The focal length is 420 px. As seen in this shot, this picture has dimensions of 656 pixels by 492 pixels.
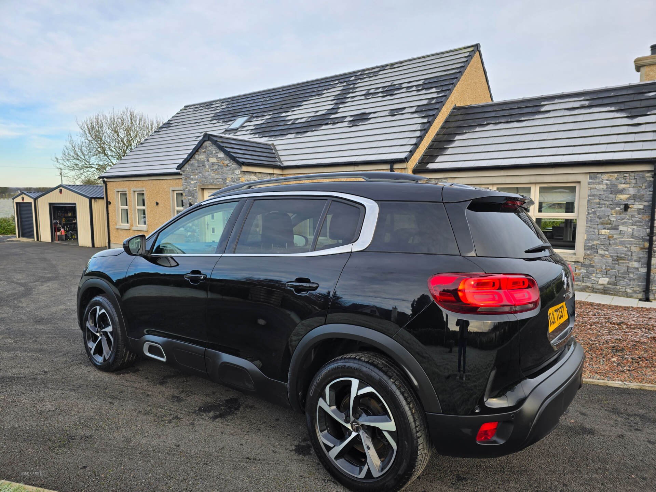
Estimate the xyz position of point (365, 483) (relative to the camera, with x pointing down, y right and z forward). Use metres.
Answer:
(1.39, 0.22, 2.43)

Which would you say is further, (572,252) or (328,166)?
(328,166)

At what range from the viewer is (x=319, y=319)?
257cm

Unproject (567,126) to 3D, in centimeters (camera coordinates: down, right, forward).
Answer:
(-296, 591, 1025)

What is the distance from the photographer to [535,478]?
8.68 feet

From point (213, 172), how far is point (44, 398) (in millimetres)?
9213

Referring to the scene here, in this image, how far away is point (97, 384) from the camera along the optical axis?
3973 millimetres

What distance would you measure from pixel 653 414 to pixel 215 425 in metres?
3.70

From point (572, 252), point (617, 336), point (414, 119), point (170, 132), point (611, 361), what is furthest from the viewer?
point (170, 132)

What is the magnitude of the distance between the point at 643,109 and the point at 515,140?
2.78 m

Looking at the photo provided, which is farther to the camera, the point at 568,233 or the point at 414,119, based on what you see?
the point at 414,119

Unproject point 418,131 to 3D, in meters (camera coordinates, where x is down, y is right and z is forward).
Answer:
(-3.18, 2.52, 11.53)

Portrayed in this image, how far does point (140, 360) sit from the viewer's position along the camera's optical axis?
14.9 feet

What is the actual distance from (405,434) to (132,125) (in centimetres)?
3371

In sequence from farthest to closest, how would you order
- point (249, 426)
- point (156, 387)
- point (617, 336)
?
point (617, 336) > point (156, 387) > point (249, 426)

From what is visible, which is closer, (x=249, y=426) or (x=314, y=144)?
(x=249, y=426)

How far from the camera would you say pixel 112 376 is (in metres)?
4.18

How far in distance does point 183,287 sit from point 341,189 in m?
1.56

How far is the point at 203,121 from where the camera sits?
19.3 metres

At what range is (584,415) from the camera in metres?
3.51

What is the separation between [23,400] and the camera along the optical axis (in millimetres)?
3611

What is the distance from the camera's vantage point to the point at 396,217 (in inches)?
100.0

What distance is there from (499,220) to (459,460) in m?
1.68
